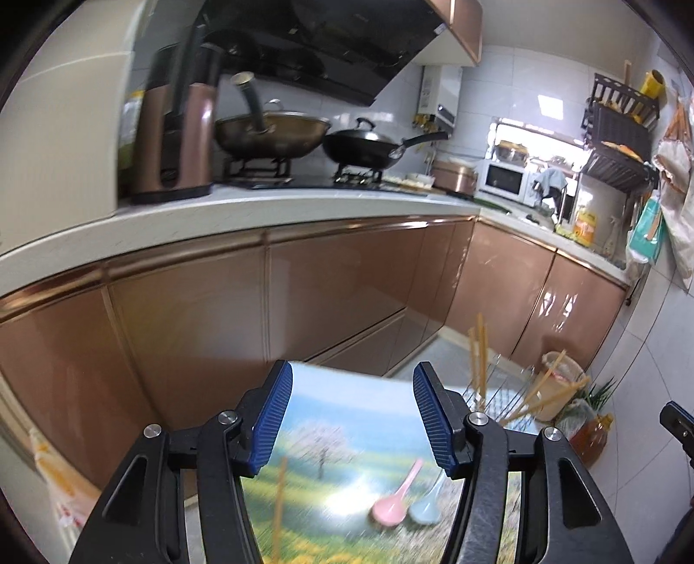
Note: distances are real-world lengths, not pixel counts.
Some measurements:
Query: how far the spot at pixel <339, 327> from the spot at pixel <554, 393>
Result: 104.2 cm.
Query: How far off is the spot at pixel <453, 241> from the spot at pixel <261, 253>?
Result: 89.4 cm.
Query: Based on this photo, what's the distance between the spot at pixel <302, 264> and the spot at pixel <433, 172>?
Result: 143.6 cm.
Query: Can you tell how far the spot at pixel <433, 172> is from the camera?
Result: 155.7 cm.
Query: Tell which is farther away: the spot at pixel <453, 241> or the spot at pixel <261, 253>.
Result: The spot at pixel <453, 241>.
Query: Report the depth value at the spot at pixel <554, 393>.
Result: 89.9 cm.
Query: How far is the spot at pixel <302, 264> from me, looking through this camera?
Result: 49.7 cm.
